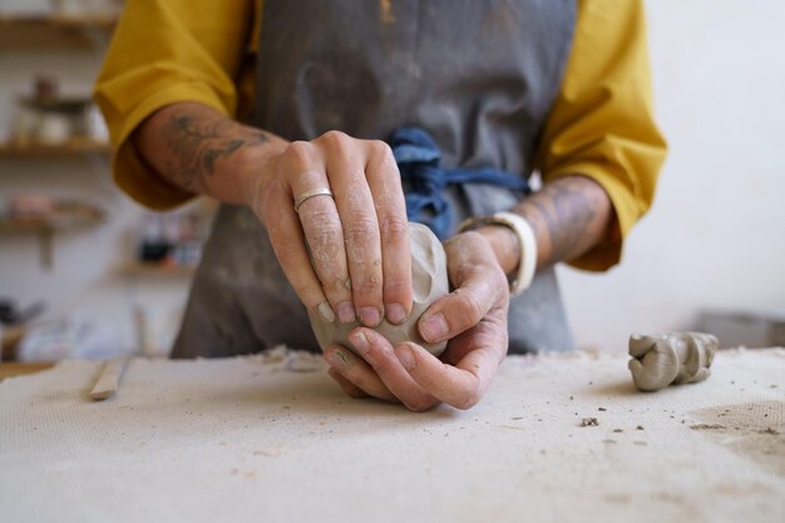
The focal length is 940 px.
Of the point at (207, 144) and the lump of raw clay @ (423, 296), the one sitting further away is the point at (207, 144).
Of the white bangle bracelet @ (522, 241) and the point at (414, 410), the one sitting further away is the white bangle bracelet @ (522, 241).
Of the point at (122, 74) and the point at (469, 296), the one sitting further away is the point at (122, 74).
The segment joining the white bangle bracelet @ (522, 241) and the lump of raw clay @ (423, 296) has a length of 13.2 cm.
